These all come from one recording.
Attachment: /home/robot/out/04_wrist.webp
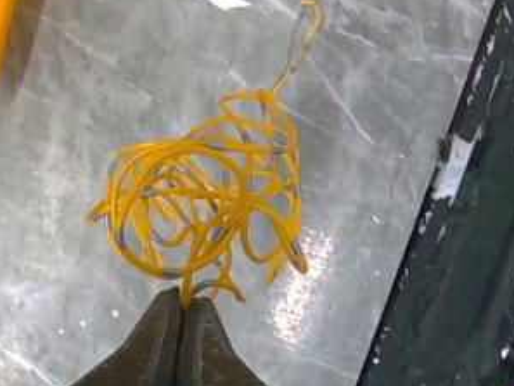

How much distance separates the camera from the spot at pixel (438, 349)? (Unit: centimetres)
31.8cm
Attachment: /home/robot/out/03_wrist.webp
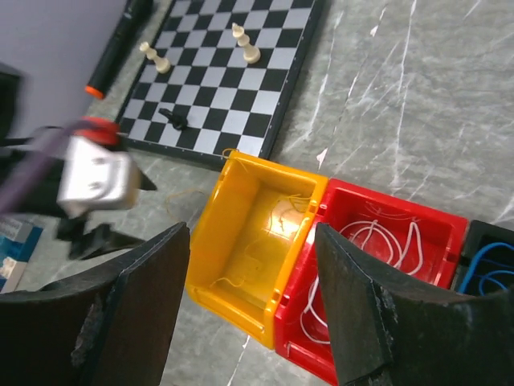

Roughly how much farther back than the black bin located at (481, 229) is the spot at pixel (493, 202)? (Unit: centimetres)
7.2cm
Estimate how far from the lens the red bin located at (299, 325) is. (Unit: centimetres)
31.2cm
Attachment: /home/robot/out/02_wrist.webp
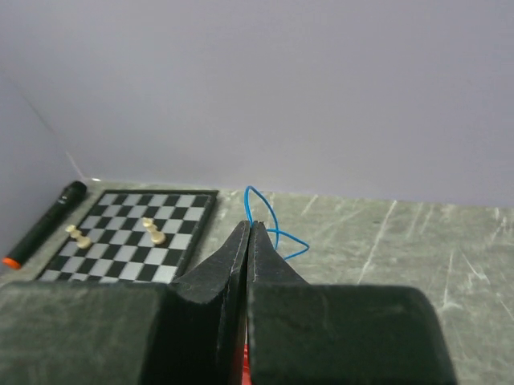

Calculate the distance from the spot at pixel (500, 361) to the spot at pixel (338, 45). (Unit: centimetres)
45.2cm
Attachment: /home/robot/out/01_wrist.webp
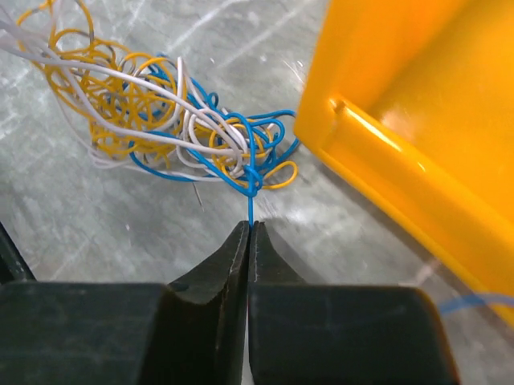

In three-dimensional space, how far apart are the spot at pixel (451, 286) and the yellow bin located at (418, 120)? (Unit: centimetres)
7.1cm
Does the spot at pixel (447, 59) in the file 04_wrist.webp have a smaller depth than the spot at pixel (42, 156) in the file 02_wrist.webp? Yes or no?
yes
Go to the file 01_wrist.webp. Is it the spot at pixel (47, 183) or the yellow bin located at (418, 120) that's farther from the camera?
the spot at pixel (47, 183)
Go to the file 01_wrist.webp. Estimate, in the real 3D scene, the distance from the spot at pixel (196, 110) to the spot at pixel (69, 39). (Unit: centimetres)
14.1cm
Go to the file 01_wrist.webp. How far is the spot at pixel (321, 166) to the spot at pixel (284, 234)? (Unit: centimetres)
3.7cm
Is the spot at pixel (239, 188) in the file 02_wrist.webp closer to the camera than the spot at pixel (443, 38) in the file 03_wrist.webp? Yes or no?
no
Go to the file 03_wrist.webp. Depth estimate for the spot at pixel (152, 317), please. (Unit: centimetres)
9.9cm
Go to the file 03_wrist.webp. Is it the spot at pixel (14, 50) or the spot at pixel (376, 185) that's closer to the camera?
the spot at pixel (376, 185)
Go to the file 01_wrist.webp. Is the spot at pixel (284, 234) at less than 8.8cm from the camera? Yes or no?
no
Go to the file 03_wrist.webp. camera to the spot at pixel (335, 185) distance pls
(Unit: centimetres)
30.1cm
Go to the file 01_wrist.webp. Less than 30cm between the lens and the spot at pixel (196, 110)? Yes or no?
yes
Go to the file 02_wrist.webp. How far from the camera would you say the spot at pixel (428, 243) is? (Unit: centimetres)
51.3cm
